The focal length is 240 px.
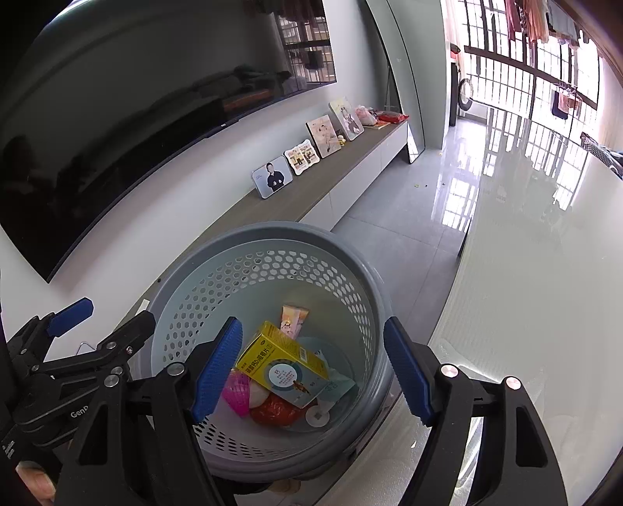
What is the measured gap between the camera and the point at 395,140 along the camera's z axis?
127.9cm

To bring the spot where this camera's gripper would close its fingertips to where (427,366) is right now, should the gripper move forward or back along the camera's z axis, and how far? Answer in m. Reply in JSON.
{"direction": "back", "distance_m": 0.055}

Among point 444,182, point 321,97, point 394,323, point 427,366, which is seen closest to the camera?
point 427,366

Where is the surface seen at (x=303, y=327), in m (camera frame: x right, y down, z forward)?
(-0.014, 0.098, 0.369)

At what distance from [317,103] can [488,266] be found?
47.75 inches

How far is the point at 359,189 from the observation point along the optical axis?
43.68 inches

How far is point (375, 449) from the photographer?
103mm

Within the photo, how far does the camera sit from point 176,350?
0.249m

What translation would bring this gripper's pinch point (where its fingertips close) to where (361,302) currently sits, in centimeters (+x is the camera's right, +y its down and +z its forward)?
(4.7, 0.0, 10.3)

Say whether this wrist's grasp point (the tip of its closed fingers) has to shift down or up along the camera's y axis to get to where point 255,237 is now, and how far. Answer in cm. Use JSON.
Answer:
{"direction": "up", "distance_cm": 7.0}

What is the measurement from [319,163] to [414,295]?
72.6cm

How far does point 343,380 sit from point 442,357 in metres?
0.213

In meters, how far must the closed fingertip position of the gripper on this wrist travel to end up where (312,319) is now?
0.230

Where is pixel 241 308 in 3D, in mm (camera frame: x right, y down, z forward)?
(-106, 63, 341)

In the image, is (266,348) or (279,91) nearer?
(266,348)

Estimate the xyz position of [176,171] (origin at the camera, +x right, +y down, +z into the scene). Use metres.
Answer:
(-0.451, -0.311, 0.658)

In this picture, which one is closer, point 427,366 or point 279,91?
point 427,366

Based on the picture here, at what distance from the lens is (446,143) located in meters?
1.860

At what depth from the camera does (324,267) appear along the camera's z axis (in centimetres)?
27.2

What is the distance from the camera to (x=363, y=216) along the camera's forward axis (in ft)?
4.270

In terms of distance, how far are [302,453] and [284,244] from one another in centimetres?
21.8

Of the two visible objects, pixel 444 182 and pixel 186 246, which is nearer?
pixel 186 246

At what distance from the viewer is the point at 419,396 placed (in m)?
0.067

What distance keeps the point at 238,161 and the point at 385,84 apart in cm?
156.0

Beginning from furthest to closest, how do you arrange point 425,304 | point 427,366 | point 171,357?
1. point 425,304
2. point 171,357
3. point 427,366

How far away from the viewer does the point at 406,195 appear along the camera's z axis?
1.388 m

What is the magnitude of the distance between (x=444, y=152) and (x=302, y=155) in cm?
153.5
